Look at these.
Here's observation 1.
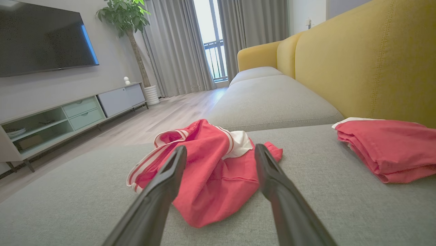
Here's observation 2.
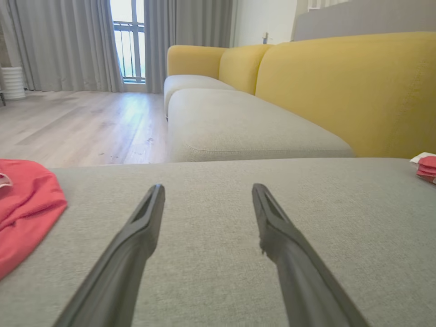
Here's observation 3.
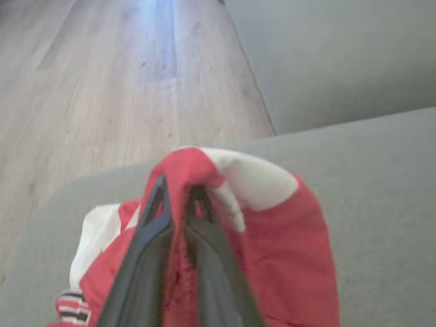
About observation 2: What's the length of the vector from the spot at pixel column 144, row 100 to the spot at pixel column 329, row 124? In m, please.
Approx. 2.5 metres
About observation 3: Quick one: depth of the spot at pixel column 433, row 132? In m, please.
Approx. 0.4 metres
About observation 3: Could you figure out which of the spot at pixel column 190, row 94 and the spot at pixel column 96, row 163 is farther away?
The spot at pixel column 190, row 94
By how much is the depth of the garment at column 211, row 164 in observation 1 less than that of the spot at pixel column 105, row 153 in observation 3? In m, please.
0.7 metres
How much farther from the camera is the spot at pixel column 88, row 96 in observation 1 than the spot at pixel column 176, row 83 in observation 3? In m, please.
0.9 metres
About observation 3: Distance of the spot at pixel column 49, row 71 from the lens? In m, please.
Approx. 1.3 metres
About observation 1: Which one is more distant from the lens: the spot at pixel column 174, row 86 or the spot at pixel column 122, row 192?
The spot at pixel column 174, row 86
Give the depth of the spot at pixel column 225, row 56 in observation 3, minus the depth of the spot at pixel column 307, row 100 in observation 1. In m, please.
0.5 metres
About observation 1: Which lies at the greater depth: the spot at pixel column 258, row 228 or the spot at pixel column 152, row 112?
The spot at pixel column 152, row 112
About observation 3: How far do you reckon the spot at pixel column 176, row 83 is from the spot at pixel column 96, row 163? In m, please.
Approx. 0.5 metres
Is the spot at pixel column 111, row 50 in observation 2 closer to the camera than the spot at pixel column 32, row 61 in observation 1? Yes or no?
No
